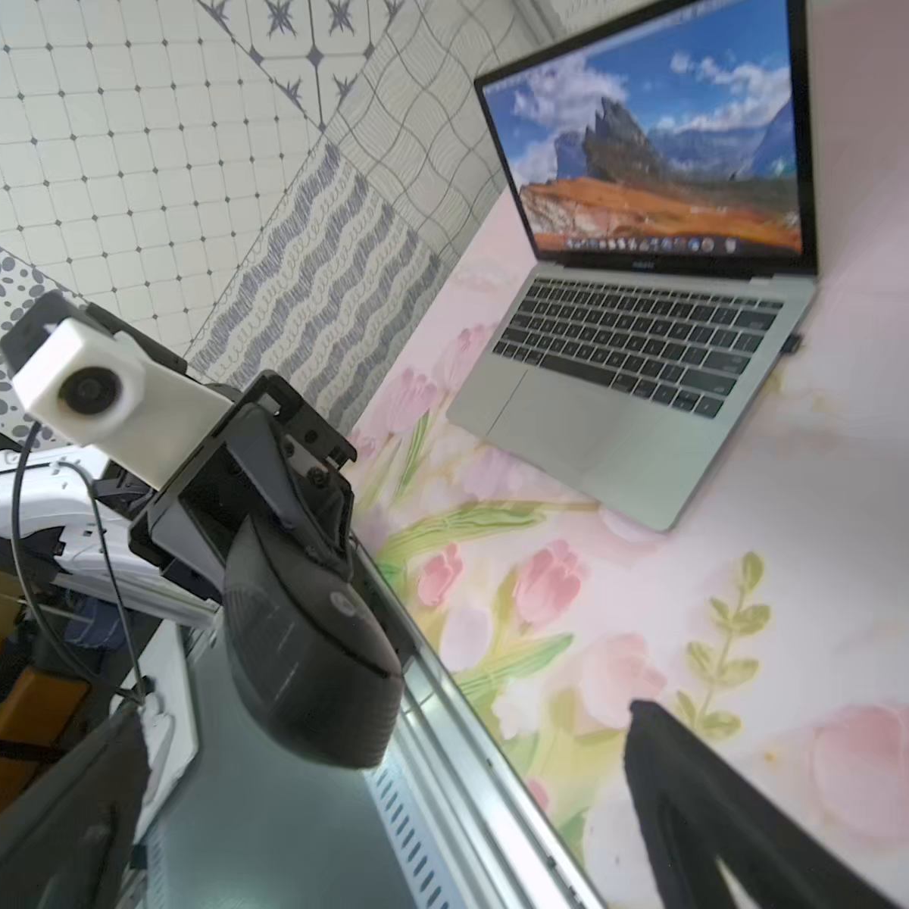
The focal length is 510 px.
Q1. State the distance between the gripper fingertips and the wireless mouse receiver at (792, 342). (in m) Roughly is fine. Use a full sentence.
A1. Measured at the fingertips, my distance to the wireless mouse receiver at (792, 342) is 0.43 m.

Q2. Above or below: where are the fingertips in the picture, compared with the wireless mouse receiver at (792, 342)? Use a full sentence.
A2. The fingertips appear below the wireless mouse receiver at (792, 342) in the picture.

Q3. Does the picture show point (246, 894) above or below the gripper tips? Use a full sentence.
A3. Point (246, 894) appears below the gripper tips in the picture.

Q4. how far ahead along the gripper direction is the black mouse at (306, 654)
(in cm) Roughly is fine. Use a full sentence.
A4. Along the tool axis, the black mouse at (306, 654) sits beyond the tool tip by 3 cm.

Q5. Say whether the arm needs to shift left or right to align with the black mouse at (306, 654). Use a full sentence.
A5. Aligning the TCP with the black mouse at (306, 654) requires a shift to the left.

